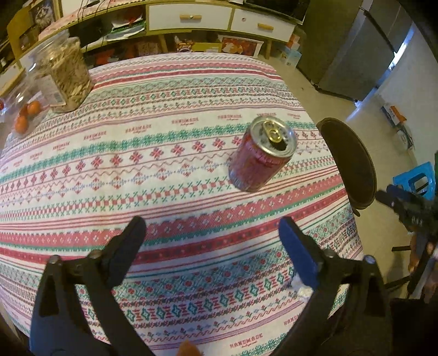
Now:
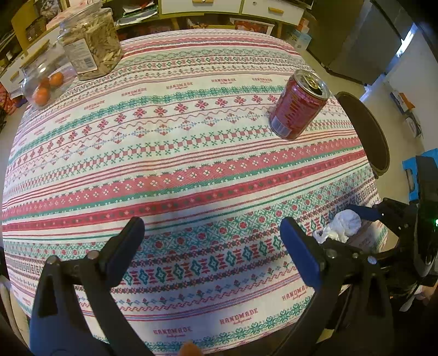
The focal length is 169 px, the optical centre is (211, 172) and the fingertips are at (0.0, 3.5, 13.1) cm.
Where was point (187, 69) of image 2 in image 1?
[149, 108]
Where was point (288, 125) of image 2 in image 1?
[246, 181]
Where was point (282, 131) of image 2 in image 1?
[240, 184]
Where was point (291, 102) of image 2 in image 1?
[246, 159]
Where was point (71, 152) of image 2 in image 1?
[41, 194]
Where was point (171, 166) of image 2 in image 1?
[123, 222]
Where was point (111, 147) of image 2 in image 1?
[72, 196]
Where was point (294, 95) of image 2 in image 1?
[249, 153]
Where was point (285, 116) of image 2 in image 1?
[240, 173]
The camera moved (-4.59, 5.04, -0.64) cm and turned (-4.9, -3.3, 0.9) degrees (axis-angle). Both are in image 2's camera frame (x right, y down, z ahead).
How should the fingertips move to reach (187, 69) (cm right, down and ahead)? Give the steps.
Match in image 1: (149, 108)
Lens distortion: too large to triangulate
Depth ≈ 24.3 cm
Right of the camera ≈ -4.1 cm
Down from the camera ≈ -17.0 cm
From the fingertips = (right, down, depth) - fingertips = (-4.1, -17.0, 24.3) - (0.0, 3.5, 13.1) = (-4.1, -20.5, 11.2) cm
If I closed now, would that point be between the fingertips? no
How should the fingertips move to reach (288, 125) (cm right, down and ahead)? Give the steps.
Match in image 1: (246, 181)
Lens distortion: too large to triangulate
Depth ≈ 18.5 cm
Right of the camera ≈ 9.4 cm
Down from the camera ≈ -5.6 cm
From the fingertips = (right, down, depth) - fingertips = (9.4, -5.6, 18.5) - (0.0, 3.5, 13.1) = (9.4, -9.1, 5.4) cm
If I closed now, would that point be between the fingertips? no
